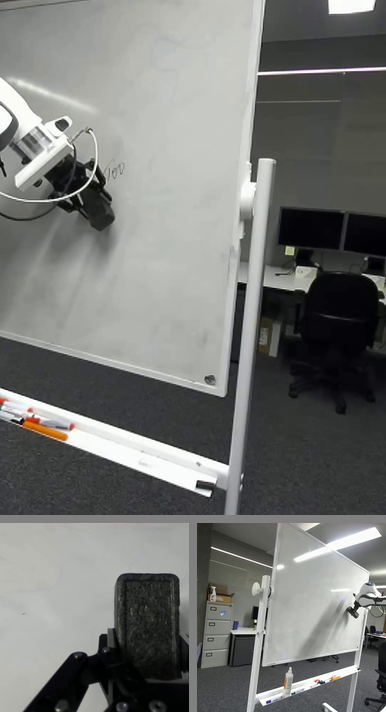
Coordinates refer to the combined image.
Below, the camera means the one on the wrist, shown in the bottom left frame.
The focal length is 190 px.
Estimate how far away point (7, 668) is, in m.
0.179
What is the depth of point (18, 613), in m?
0.219
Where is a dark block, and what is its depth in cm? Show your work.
Position in the image: (149, 628)
Edges: (114, 627), (179, 626)
Span in the image = √((179 - 114)² + (627 - 626)²) = 65 px
True span ≈ 4.9 cm
Distance = focal length · true span / span in the image = 190 · 4.9 / 65 = 14.3 cm
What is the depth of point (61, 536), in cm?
32.5
